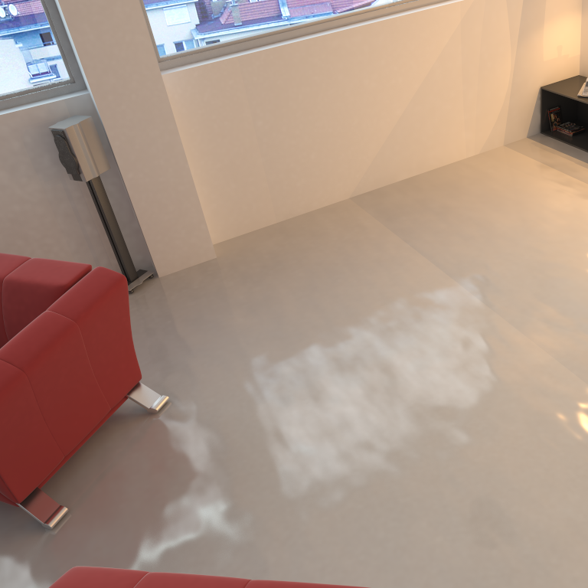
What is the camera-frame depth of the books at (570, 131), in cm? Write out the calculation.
Edge pixels: (556, 130), (584, 130)
Real size across the line of sight ≈ 23.9 cm
Size in the image = 584 - 556 = 28 px
Focal length ≈ 680 px
Distance from the camera = focal length × real size / size in the image = 680 × 23.9 / 28 = 580.4 cm
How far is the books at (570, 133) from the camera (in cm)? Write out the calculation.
Edge pixels: (556, 130), (584, 130)
Real size across the line of sight ≈ 24.0 cm
Size in the image = 584 - 556 = 28 px
Distance from the camera = focal length × real size / size in the image = 680 × 24.0 / 28 = 582.9 cm
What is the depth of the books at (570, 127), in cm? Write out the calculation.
Edge pixels: (555, 127), (584, 130)
Real size across the line of sight ≈ 24.6 cm
Size in the image = √((584 - 555)² + (130 - 127)²) = 29 px
Distance from the camera = focal length × real size / size in the image = 680 × 24.6 / 29 = 576.8 cm
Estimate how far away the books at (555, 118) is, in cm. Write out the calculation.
Edge pixels: (553, 107), (556, 130)
Real size across the line of sight ≈ 19.4 cm
Size in the image = √((556 - 553)² + (130 - 107)²) = 23 px
Distance from the camera = focal length × real size / size in the image = 680 × 19.4 / 23 = 573.6 cm
